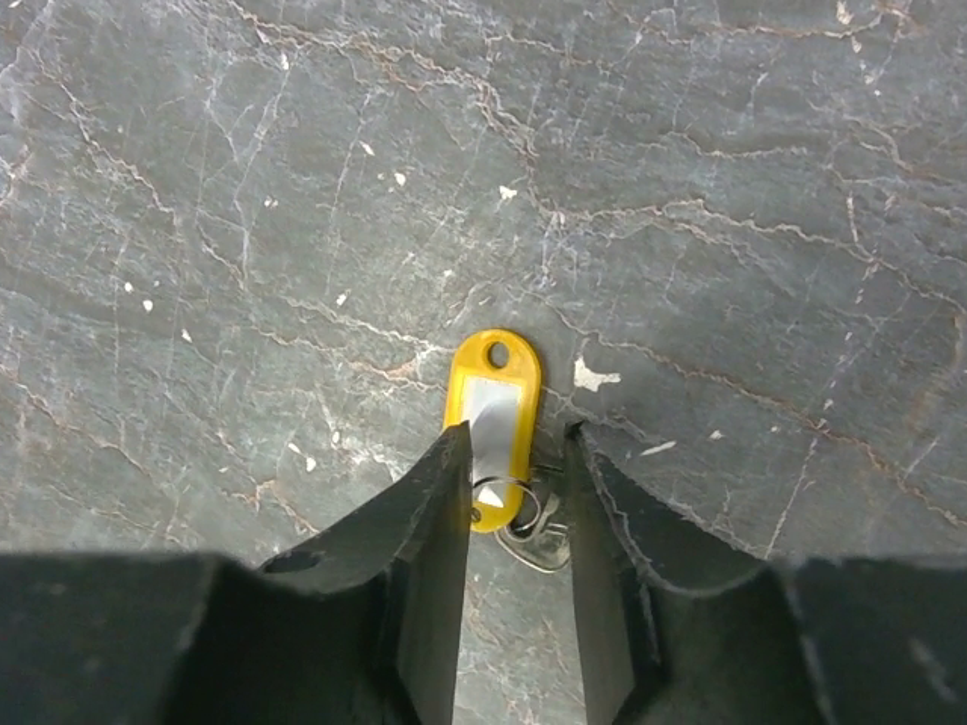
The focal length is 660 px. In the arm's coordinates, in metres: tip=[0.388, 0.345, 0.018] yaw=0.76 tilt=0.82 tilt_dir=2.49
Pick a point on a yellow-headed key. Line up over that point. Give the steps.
Yellow-headed key: pixel (494, 396)
Where the gripper would land: (518, 436)
Offset right in the picture ≈ -0.006 m
Offset up in the picture ≈ 0.010 m
Picture right, in the arm's axes = (cos(yaw), sin(yaw)) = (cos(0.76), sin(0.76)) = (0.725, 0.689)
Picture up, in the arm's axes = (-sin(yaw), cos(yaw)) = (-0.689, 0.725)
Move = offset right × picture right + offset up × picture up = -0.006 × (0.725, 0.689) + 0.010 × (-0.689, 0.725) = (-0.011, 0.003) m
Goal = tip + move = (0.388, 0.345) + (-0.011, 0.003) = (0.377, 0.348) m
Length of the move = √((-0.011)² + 0.003²) = 0.011 m
Already lined up (within 0.02 m)? 0.011 < 0.02, so yes
